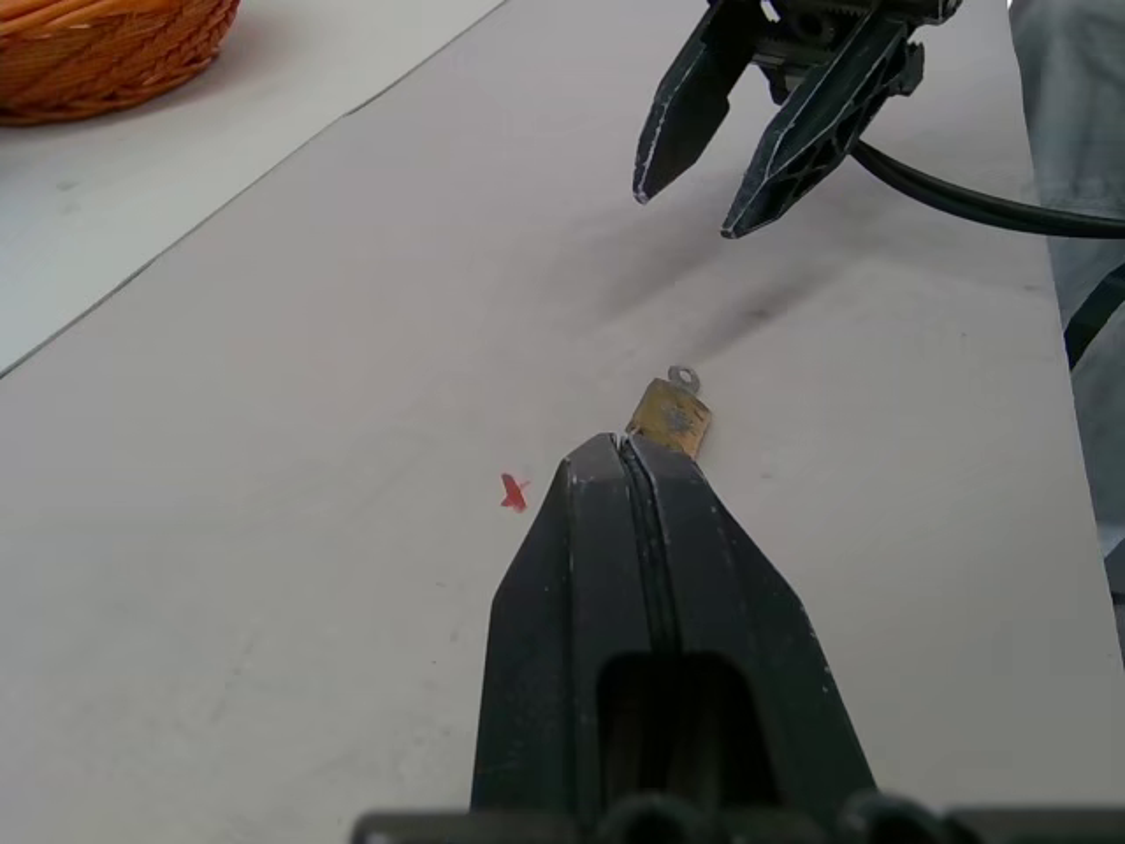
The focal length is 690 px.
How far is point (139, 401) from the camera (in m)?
0.241
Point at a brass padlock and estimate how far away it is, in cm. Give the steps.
Position in the image: (670, 414)
Edge pixels: (643, 394), (709, 419)
Size in pixels = √((709 - 643)² + (419 - 394)²) = 71 px
True size ≈ 2.2 cm
Distance = focal length × true size / size in pixels = 690 × 2.2 / 71 = 21.4 cm
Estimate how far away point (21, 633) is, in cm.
18.0
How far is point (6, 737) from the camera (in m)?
0.161
